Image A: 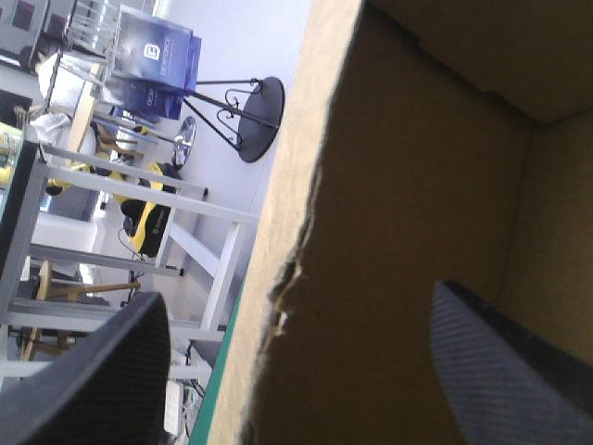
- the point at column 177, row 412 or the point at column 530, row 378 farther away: the point at column 177, row 412
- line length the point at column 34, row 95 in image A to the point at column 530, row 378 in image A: 17.0 ft
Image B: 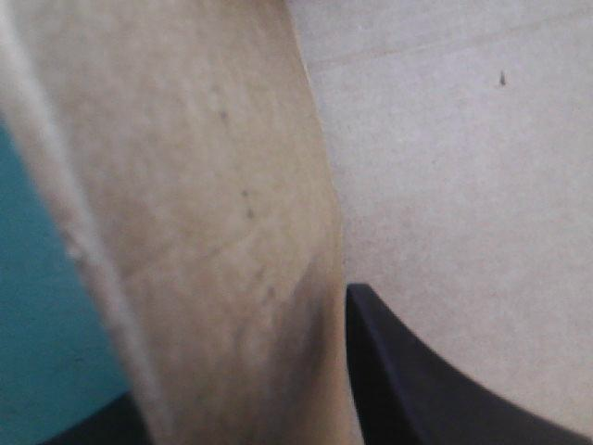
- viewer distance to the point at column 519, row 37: 0.5 ft
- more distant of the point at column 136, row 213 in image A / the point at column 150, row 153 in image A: the point at column 150, row 153 in image A
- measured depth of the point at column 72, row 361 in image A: 0.3 ft
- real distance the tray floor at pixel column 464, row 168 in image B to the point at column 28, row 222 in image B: 0.5 ft
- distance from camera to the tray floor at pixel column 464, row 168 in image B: 0.5 ft
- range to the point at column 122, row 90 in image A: 6.9 ft
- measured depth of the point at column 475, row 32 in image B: 0.5 ft
